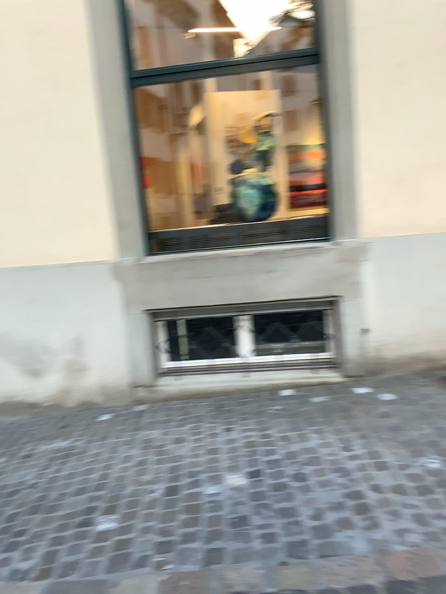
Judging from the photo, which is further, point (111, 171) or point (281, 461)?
point (111, 171)

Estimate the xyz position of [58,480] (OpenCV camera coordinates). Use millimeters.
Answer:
(-953, 1105, 2867)

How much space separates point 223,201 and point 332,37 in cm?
144

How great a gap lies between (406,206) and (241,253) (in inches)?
49.6

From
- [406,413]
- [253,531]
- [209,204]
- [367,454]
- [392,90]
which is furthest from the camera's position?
[209,204]

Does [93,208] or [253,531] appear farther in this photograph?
[93,208]

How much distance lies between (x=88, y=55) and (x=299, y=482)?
3188mm

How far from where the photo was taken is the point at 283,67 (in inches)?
145

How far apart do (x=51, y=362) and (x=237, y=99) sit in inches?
103

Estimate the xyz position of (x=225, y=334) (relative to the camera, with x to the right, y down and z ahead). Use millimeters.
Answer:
(28, 363, 4094)

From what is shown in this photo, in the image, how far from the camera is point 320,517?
2.19m

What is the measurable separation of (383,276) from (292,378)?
105 cm

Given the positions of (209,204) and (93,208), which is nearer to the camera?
(93,208)

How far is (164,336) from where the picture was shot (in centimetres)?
407

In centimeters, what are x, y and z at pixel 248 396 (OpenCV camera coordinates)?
(20, 81, 375)

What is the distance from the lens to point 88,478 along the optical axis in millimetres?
2834

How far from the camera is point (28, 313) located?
391cm

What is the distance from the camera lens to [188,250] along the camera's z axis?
13.1ft

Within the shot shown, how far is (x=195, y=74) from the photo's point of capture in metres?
3.76

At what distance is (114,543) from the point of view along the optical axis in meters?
2.23

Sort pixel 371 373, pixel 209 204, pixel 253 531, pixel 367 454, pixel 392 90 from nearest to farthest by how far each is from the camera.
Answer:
pixel 253 531, pixel 367 454, pixel 392 90, pixel 371 373, pixel 209 204

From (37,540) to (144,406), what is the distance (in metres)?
1.57

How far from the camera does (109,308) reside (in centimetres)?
385
